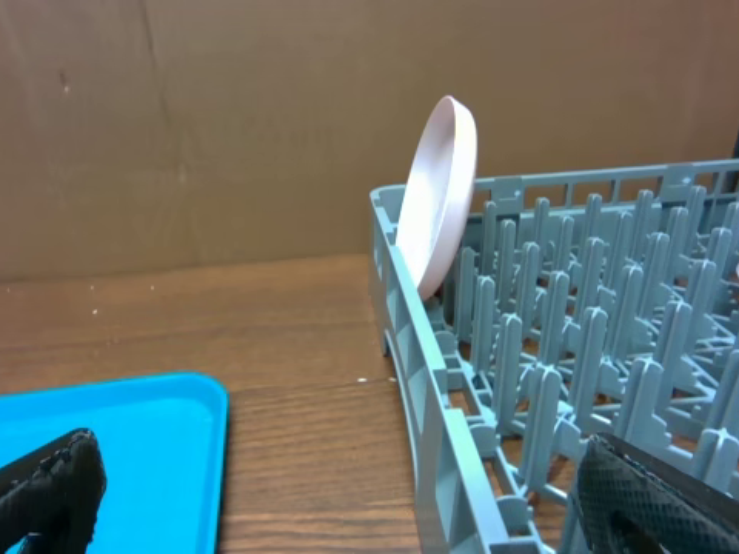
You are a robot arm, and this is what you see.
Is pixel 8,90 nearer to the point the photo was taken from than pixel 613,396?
No
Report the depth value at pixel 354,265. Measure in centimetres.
60.4
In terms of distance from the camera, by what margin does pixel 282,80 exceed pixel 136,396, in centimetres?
16.0
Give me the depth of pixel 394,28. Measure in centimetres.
53.4
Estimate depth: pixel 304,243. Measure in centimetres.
62.5
